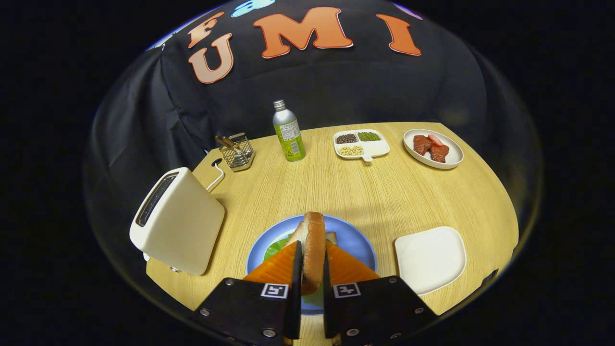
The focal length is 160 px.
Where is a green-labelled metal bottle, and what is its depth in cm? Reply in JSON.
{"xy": [288, 132], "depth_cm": 38.4}
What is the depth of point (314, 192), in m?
0.350
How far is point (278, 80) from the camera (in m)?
0.511
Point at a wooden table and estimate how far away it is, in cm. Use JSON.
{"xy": [336, 187], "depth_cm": 34.9}
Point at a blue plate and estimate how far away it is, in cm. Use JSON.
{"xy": [355, 240], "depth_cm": 23.0}
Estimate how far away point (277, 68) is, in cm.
46.5
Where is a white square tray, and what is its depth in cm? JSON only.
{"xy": [429, 257], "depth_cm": 17.3}
